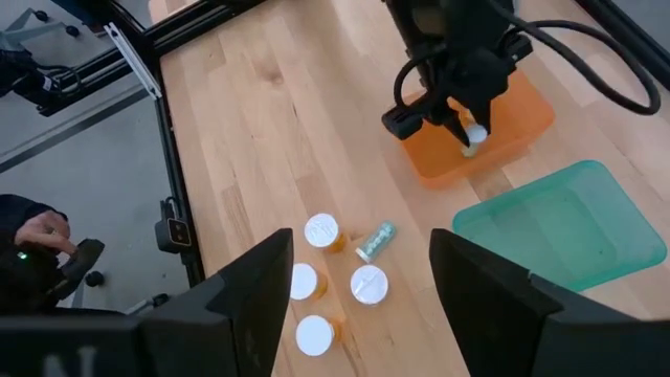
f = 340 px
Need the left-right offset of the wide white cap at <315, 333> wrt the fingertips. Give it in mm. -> left: 34 mm
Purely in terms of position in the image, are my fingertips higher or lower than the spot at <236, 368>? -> higher
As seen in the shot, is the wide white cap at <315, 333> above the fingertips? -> no
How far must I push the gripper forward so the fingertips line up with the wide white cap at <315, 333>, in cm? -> ~22.2 cm
